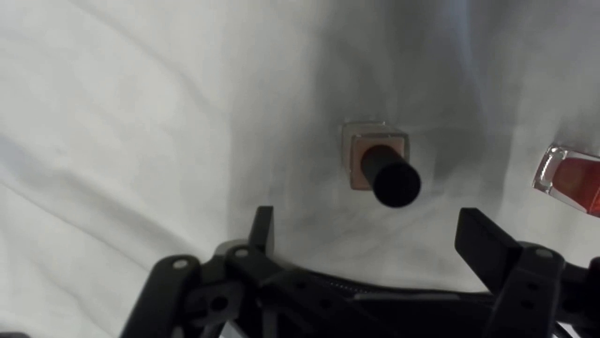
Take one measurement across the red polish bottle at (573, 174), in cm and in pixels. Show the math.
Actual size ~ 2.8 cm
Edges: (565, 203), (581, 152)
Apparent size = sqrt((581 - 565)**2 + (203 - 152)**2) = 53 px
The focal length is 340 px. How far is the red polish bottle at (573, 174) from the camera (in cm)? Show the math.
Distance = focal length * actual size / apparent size = 340 * 2.8 / 53 = 18.0 cm
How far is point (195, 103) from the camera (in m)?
0.19
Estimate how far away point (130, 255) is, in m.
0.22
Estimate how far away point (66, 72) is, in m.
0.19
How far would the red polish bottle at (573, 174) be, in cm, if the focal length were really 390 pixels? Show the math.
Distance = focal length * actual size / apparent size = 390 * 2.8 / 53 = 20.6 cm
